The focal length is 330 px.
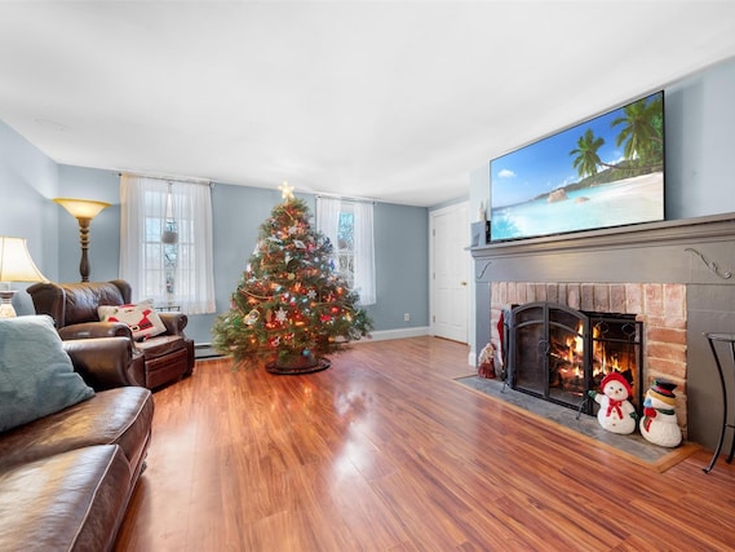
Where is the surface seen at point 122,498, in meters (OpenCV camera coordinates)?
(-0.80, 0.72, 1.11)

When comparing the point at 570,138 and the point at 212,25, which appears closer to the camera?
the point at 212,25

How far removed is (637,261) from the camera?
82.6 inches

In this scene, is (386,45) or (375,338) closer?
(386,45)

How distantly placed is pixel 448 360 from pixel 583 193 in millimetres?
2311

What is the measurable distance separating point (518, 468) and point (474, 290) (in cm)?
219

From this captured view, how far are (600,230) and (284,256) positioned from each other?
2.85 meters

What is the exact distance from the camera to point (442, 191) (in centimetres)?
469

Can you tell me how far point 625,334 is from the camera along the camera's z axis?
219 centimetres

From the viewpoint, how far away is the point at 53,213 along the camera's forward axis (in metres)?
3.56

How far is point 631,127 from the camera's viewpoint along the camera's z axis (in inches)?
81.2

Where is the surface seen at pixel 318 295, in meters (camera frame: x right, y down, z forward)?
(-0.53, 0.21, 3.67)

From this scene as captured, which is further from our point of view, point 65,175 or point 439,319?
point 439,319

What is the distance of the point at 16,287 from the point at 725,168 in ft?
16.5

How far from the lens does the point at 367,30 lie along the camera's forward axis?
1.67 metres

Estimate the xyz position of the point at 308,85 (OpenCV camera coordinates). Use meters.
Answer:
(-0.38, -1.23, 2.15)

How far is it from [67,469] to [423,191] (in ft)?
14.6

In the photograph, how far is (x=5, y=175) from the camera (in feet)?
9.00

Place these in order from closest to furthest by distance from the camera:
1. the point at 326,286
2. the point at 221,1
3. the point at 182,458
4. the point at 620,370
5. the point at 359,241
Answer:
the point at 221,1 < the point at 182,458 < the point at 620,370 < the point at 326,286 < the point at 359,241

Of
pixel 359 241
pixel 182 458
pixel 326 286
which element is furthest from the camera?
pixel 359 241

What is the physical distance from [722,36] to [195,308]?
16.3 feet

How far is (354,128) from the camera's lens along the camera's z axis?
2767mm

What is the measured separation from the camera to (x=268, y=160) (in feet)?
11.5
